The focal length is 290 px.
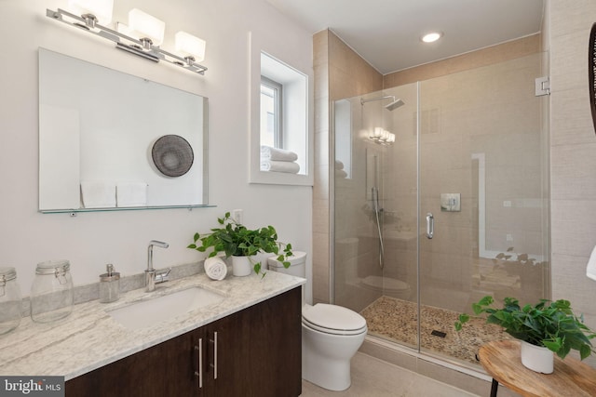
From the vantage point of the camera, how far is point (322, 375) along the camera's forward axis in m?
1.83

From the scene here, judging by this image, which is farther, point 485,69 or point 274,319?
point 485,69

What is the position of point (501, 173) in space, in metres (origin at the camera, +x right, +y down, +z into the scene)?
(1.46, -0.18, 2.10)

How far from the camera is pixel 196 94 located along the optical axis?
1.65 metres

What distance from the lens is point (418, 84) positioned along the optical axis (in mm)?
2344

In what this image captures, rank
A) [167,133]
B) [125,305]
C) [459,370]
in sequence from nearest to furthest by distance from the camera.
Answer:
[125,305] → [167,133] → [459,370]

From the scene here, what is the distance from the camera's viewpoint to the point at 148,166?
1.46m

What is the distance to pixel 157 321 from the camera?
134 centimetres

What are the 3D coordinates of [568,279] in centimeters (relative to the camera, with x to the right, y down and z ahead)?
(135, 41, 146)

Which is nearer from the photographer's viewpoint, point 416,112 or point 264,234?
point 264,234

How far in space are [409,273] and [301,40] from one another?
7.15 feet

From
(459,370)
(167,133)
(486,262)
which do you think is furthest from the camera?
(486,262)

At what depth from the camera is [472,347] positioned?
82.7 inches

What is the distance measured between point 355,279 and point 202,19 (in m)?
2.28

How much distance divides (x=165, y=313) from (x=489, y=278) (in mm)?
2277

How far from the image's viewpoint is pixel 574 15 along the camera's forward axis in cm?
145

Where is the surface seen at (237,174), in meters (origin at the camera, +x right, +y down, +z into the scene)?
(-0.39, -0.15, 1.87)

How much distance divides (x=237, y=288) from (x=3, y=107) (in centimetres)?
116

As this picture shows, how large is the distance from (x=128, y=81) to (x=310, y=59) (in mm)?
1544

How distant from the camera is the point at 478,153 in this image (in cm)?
223

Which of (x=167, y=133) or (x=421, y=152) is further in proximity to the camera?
(x=421, y=152)

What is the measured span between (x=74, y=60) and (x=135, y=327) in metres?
1.16

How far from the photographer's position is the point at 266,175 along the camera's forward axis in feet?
6.70
